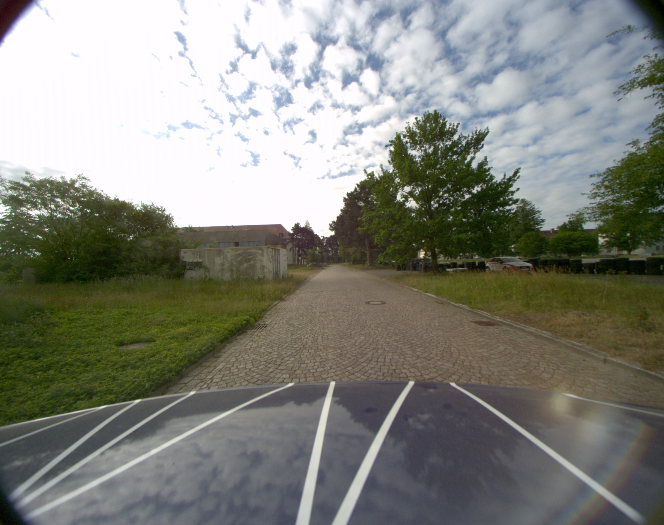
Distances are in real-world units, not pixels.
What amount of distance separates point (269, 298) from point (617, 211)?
39.6 ft

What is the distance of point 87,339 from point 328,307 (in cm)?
617

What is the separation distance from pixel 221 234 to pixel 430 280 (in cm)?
5698

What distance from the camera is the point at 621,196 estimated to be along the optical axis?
712cm

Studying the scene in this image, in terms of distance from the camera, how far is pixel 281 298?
9.94 metres

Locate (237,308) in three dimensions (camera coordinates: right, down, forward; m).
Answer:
(-3.01, 1.36, 7.32)

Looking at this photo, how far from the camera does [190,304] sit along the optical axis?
25.5 ft

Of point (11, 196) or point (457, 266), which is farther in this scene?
point (457, 266)

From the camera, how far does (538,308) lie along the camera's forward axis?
6.18 m

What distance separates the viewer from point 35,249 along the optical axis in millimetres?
14080

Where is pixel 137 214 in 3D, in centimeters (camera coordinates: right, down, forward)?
(-1463, -375, 1739)

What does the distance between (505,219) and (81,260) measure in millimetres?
25810

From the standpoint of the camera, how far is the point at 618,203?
7.10 m

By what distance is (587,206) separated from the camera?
7564 millimetres

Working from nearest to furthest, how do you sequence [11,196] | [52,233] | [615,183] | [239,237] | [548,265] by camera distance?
1. [615,183]
2. [11,196]
3. [52,233]
4. [548,265]
5. [239,237]

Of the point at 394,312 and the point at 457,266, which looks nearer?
the point at 394,312

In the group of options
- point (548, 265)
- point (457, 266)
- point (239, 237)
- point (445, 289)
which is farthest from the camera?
point (239, 237)

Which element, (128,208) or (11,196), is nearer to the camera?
(11,196)

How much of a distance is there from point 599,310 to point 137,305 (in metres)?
12.8

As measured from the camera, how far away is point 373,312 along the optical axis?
7.88 metres

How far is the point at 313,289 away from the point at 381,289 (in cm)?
412

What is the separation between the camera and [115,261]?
45.9 ft

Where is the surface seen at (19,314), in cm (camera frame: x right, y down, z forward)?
(-735, 115, 547)
